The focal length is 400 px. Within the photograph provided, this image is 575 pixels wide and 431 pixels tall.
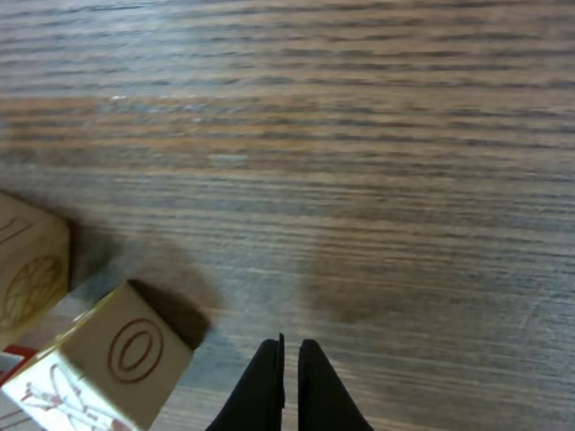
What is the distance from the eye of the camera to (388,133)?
83 mm

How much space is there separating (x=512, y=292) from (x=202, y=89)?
0.276 feet

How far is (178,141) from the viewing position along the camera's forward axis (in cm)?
9.5

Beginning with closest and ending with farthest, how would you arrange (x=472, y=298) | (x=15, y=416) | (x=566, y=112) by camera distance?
(x=566, y=112) < (x=472, y=298) < (x=15, y=416)

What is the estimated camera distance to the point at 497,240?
8.7 centimetres

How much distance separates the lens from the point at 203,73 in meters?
0.087

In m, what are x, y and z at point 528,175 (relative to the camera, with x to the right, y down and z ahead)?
(0.049, -0.008, 0.080)

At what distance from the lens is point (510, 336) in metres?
0.097

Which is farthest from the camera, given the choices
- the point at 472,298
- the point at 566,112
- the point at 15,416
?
the point at 15,416

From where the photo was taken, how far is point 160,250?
11.0 cm

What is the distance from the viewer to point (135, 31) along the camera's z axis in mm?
86

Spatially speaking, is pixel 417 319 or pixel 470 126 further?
pixel 417 319

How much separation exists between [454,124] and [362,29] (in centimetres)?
2.6

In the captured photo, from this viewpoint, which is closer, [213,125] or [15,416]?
[213,125]

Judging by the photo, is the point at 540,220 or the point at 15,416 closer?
the point at 540,220

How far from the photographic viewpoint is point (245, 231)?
0.101 metres

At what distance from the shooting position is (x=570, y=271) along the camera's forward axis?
8.6 cm

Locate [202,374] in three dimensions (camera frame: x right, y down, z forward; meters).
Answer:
(-0.027, 0.051, 0.128)

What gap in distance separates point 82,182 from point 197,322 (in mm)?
51

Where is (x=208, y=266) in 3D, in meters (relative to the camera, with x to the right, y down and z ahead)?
(-0.021, 0.014, 0.109)

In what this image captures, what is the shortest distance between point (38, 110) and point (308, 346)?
0.087 metres

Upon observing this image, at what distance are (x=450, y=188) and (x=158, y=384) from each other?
0.089m

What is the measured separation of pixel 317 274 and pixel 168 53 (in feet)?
0.204
